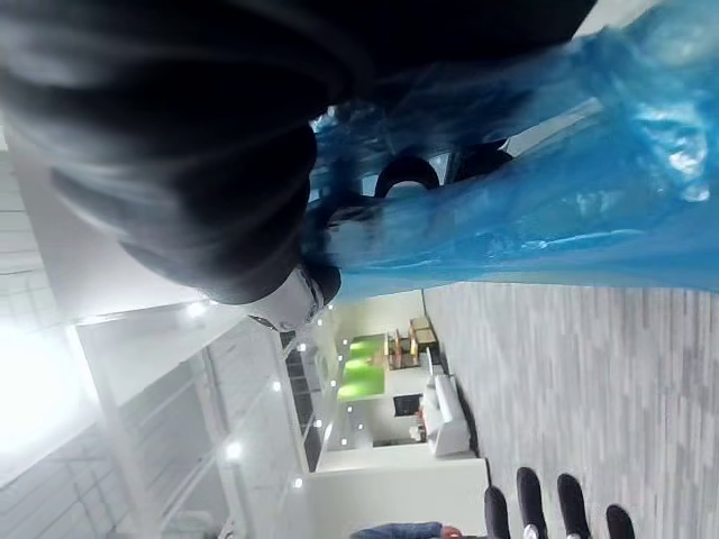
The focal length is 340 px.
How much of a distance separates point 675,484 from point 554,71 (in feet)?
5.460

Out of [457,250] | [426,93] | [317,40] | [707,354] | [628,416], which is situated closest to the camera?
[317,40]

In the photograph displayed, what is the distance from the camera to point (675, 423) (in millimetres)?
1087

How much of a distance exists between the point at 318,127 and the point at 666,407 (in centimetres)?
156.5

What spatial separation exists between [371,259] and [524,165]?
0.152 ft

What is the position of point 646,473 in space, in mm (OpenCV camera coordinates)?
(1129, 735, 1269)

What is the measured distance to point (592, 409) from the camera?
1606 mm

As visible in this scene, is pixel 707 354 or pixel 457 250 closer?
pixel 457 250

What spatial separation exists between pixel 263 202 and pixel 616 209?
88 millimetres

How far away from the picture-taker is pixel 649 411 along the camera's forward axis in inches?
47.75

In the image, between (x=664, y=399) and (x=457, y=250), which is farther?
(x=664, y=399)

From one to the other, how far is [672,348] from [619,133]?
4.663 ft

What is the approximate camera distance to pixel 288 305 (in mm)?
99

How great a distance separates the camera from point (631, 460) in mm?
1354

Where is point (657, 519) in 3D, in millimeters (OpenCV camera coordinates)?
(1143, 888, 1221)

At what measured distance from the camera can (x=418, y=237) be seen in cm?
9.4

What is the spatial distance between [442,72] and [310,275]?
0.215 feet

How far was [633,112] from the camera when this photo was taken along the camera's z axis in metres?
0.064

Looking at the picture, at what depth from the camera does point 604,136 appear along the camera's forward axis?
66 millimetres

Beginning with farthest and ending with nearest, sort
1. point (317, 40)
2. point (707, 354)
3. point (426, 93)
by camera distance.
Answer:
1. point (707, 354)
2. point (426, 93)
3. point (317, 40)

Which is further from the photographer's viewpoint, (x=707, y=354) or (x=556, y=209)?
(x=707, y=354)

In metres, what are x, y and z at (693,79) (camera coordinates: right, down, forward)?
(0.076, -0.045, 0.073)

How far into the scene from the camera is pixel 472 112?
0.071 m
